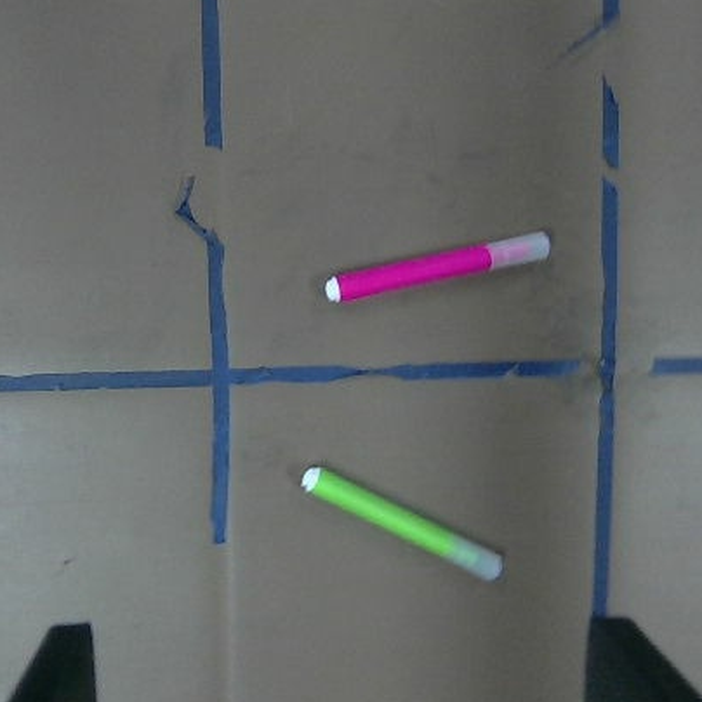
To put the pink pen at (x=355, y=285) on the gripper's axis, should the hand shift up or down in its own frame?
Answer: It's up in the gripper's frame.
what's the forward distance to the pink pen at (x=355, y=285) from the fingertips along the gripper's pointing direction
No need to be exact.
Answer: 32 cm along the approach axis.
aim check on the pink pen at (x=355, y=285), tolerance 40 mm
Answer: Nope.
